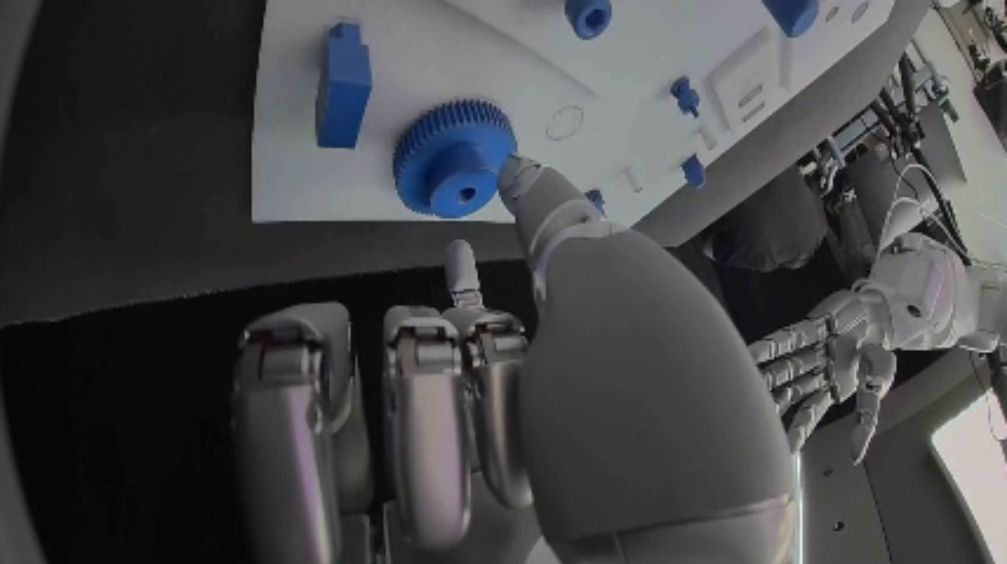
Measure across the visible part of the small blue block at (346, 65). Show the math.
True size ≈ 3.0 cm
Endpoints: (337, 146), (352, 22)
Apparent size = √((352 − 337)² + (146 − 22)²) = 125 px
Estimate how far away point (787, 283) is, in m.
1.998
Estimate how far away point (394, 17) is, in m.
0.077
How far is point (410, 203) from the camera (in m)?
0.135
